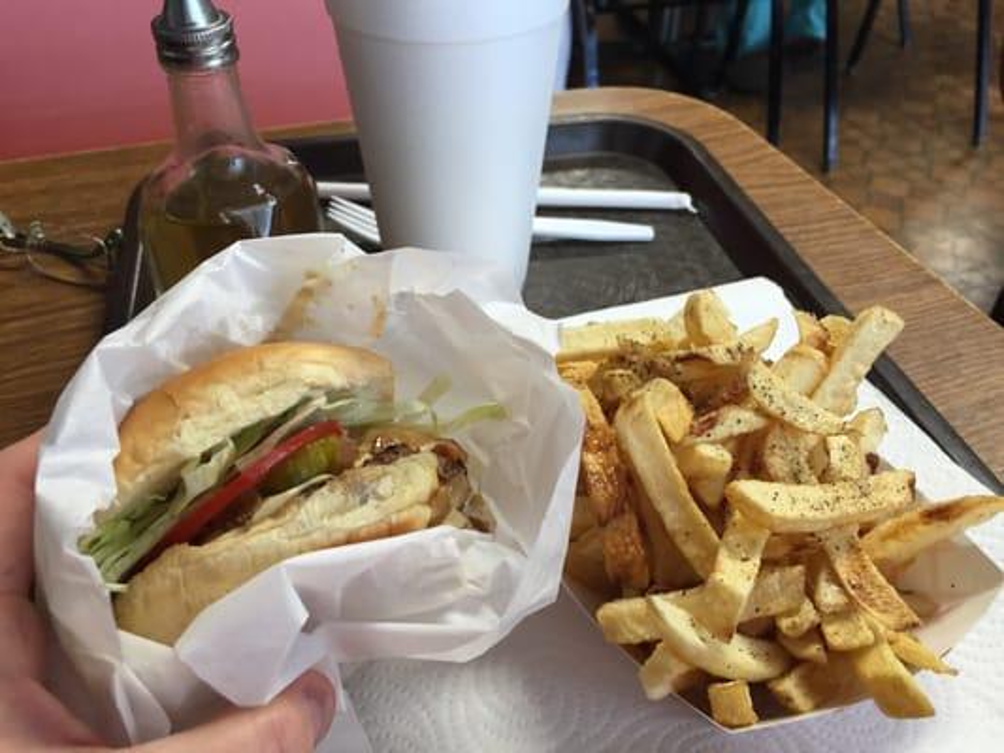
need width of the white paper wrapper About 7.1 inches.
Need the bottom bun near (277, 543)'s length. About 4.2 inches.
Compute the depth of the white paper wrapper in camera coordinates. About 18.1 inches.
